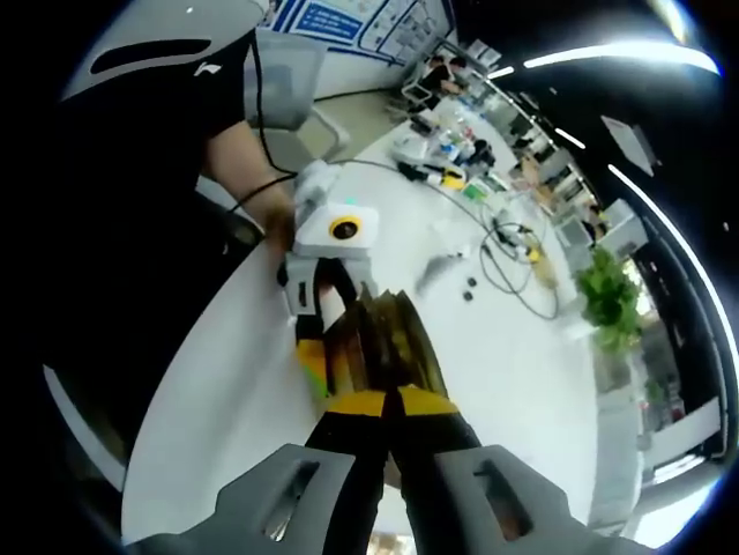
Would the point at [293, 342] be more than 20 centimeters from the camera in this shot? Return JSON.
Answer:
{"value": true}
I want to know how far the point at [364, 223] is from the point at [266, 213]. [centimeters] Return JSON.
Answer:
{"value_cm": 14.8}
Compute the depth of the point at [266, 213] in camera coordinates. [centimeters] Return JSON.
Answer:
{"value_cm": 27.1}
